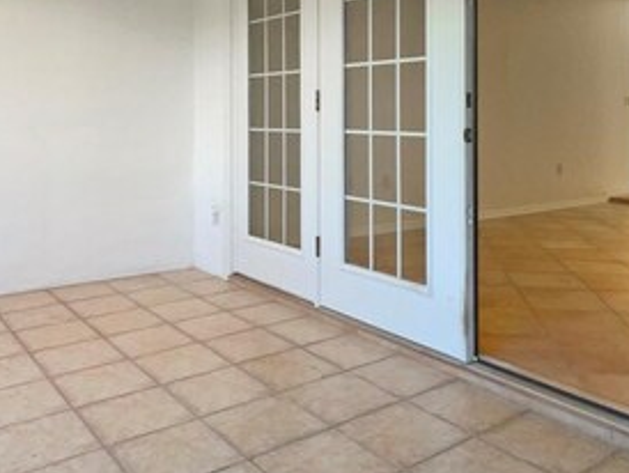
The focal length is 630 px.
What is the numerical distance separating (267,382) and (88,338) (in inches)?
42.1

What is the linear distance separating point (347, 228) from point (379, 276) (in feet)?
1.11

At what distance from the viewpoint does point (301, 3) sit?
3480 mm

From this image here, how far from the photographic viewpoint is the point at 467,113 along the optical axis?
266cm

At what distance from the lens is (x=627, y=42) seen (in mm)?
7762

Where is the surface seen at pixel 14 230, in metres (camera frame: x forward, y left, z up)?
(3.93, 1.84, 0.06)

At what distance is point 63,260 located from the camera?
13.6 ft

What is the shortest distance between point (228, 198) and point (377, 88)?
5.03 feet

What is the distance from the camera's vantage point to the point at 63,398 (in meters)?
2.59

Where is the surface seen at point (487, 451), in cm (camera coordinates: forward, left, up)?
(217, -57, -69)

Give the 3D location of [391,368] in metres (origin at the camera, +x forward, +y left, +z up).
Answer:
(2.85, -0.34, -0.56)

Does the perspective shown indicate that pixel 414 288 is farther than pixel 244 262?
No

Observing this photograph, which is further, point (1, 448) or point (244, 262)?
point (244, 262)

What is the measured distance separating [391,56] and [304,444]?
71.0 inches

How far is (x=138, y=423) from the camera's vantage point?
7.79 feet

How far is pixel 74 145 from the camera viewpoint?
4056mm

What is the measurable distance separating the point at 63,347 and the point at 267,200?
1.48 metres

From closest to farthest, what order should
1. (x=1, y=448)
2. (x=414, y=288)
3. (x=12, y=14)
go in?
(x=1, y=448)
(x=414, y=288)
(x=12, y=14)

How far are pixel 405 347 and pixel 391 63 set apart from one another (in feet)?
4.48

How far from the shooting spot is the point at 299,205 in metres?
3.74

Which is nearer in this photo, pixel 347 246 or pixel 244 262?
pixel 347 246

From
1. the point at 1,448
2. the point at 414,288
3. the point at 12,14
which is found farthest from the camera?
the point at 12,14

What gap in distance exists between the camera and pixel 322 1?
3319 mm
